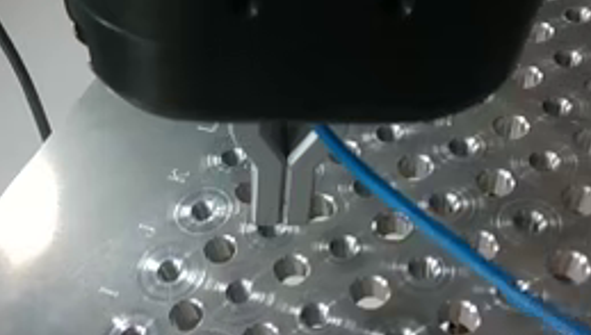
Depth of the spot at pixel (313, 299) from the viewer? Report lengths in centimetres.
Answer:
16.9 centimetres
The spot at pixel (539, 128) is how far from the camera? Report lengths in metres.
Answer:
0.194 metres
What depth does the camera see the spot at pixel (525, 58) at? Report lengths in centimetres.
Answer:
21.2 centimetres
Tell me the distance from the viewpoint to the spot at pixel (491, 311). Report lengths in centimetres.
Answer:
16.2 centimetres
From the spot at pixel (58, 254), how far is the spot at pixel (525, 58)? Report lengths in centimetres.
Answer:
14.6 centimetres
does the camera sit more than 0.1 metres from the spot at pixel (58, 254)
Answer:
Yes
